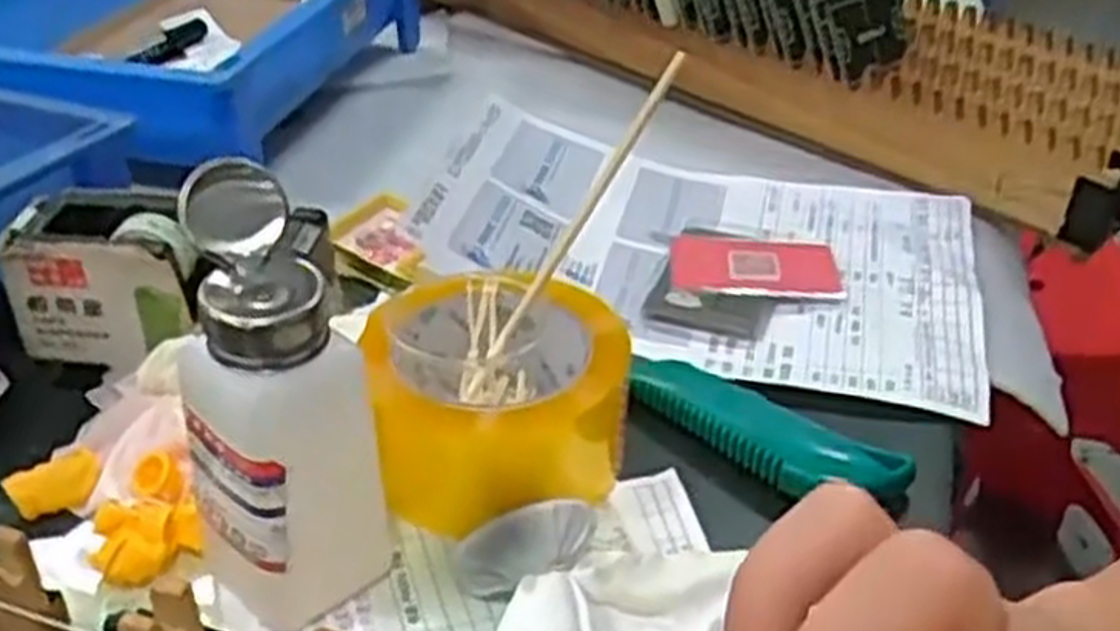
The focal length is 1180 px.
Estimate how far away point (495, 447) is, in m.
0.452
